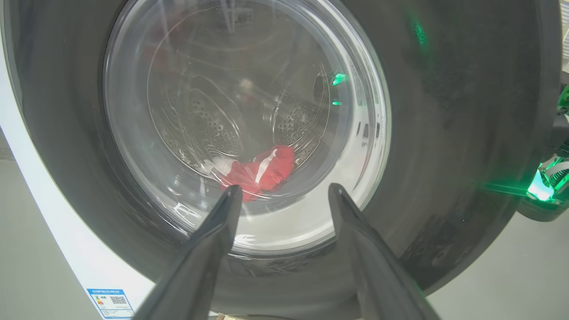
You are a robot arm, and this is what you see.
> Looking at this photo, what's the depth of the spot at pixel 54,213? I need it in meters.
0.291 m.
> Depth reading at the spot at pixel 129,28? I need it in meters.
Estimated at 0.228 m.
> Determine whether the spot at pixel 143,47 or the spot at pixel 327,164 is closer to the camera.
It's the spot at pixel 143,47.
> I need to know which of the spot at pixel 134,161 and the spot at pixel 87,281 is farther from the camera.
The spot at pixel 87,281 is the more distant one.
